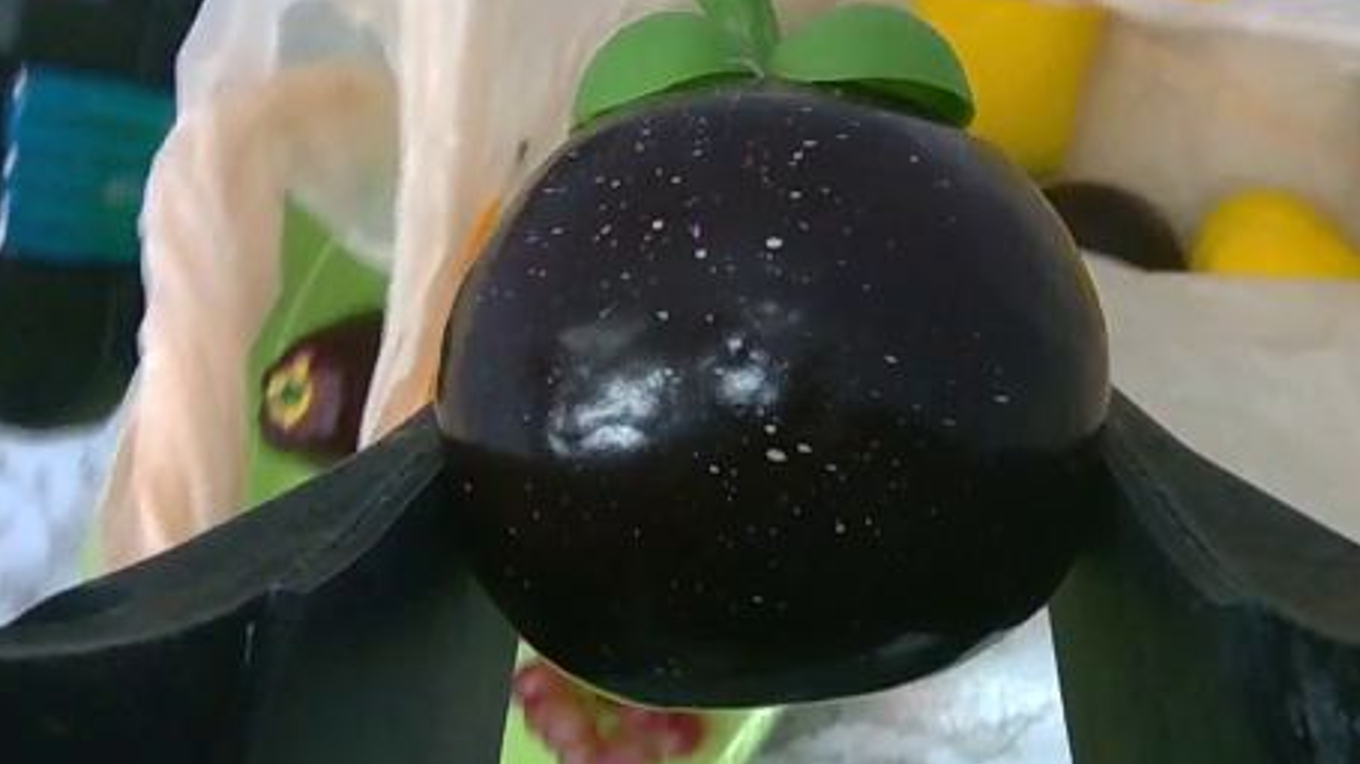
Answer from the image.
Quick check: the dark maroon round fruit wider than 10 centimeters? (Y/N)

N

